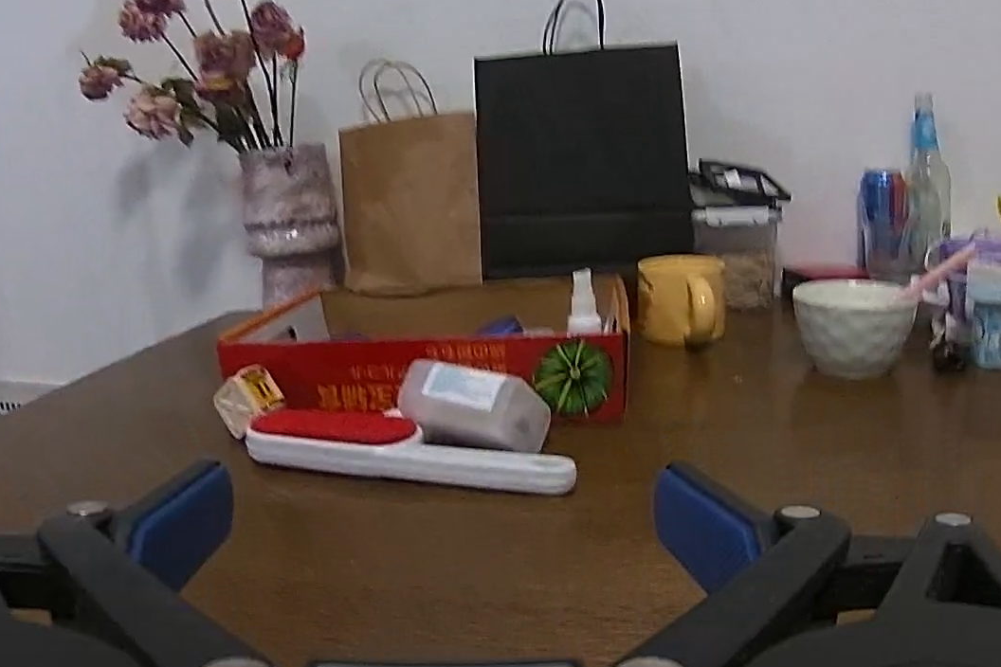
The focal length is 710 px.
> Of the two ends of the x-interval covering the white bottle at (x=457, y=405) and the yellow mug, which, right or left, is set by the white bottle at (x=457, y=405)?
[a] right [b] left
[b]
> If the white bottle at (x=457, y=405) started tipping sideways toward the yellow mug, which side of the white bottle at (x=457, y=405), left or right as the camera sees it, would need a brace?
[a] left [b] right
[b]
